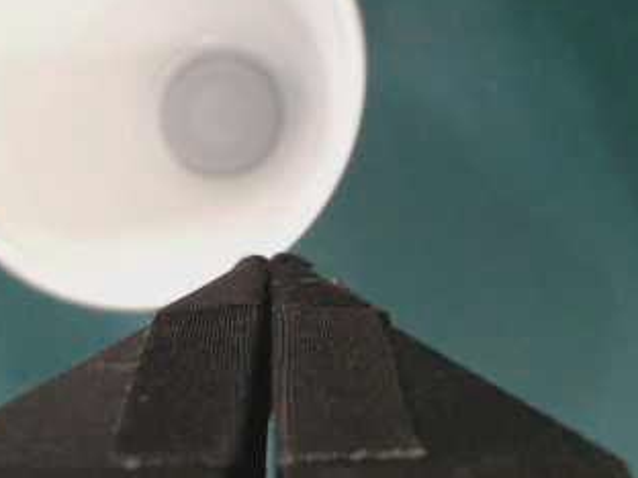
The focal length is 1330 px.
Query: Between the point at (463, 342) and the point at (58, 442), what's closest to the camera?
Result: the point at (58, 442)
Query: I'd like to know the distance between the point at (618, 276) and the point at (371, 84). No need to be exact.
Result: 68 millimetres
Query: From the point at (583, 90), how far is the point at (58, 442)? No need to be exact.
Result: 215 millimetres
Query: What's the camera's distance to the point at (395, 233)? No need to be exact.
Result: 294 millimetres
Query: How far is the point at (248, 101) from me, looking through this camera? No need to be exact.
Result: 298 millimetres
Query: Please determine how far apart the point at (395, 233) and the point at (463, 342) are. No need to be exact.
Result: 28 millimetres
Query: Distance from camera to the point at (618, 276): does it exceed 200 millimetres? (Y/N)
Result: Y
